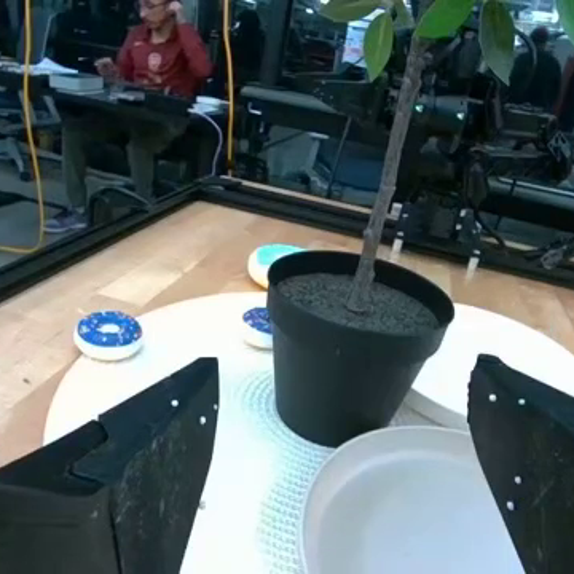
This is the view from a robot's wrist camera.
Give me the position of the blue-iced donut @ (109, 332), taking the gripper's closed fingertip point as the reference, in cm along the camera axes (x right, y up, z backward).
[-15.3, -1.1, -27.8]

